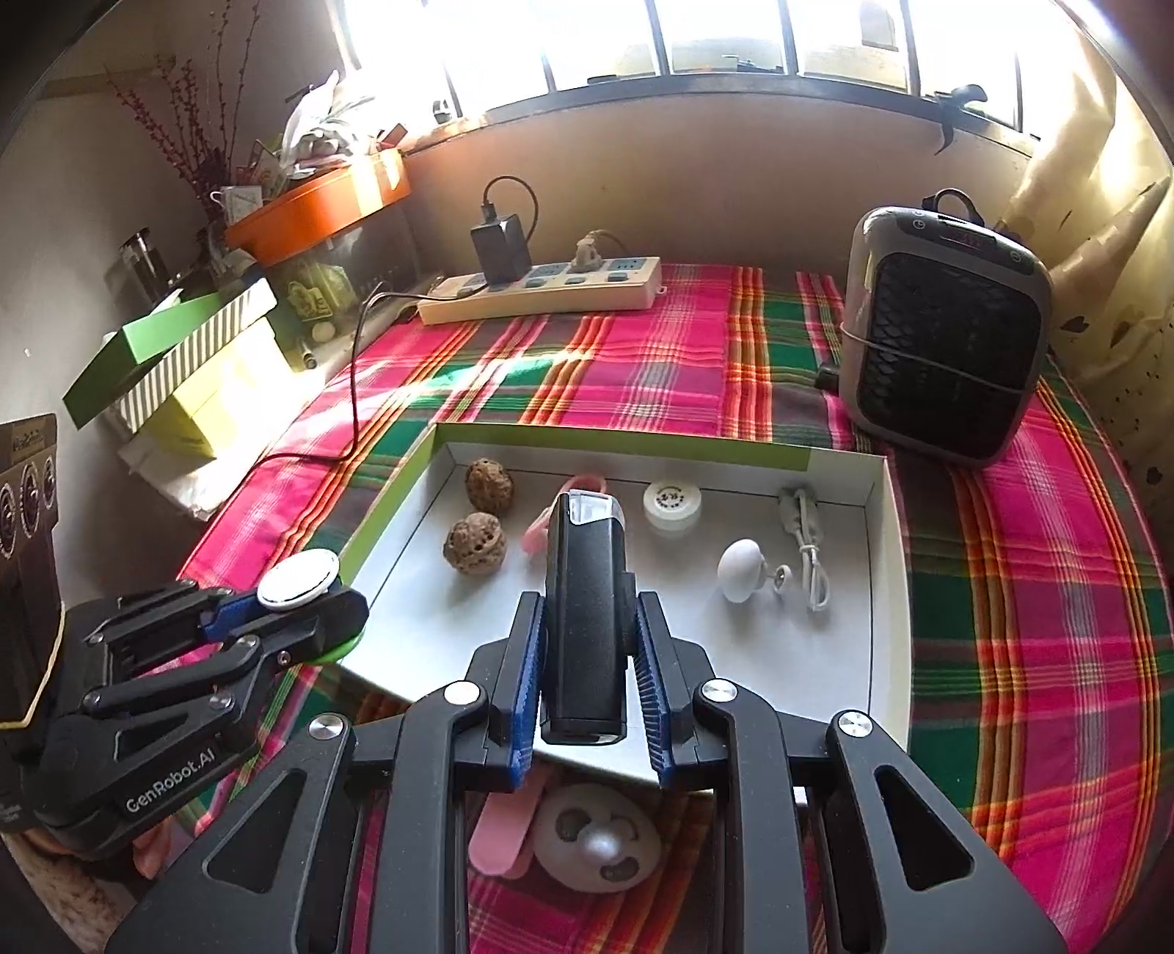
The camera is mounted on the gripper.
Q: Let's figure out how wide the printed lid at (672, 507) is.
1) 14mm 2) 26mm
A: 2
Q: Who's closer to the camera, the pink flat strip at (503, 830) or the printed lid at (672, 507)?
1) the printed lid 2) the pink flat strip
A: 2
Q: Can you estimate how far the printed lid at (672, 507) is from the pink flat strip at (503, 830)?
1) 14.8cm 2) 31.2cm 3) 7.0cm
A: 1
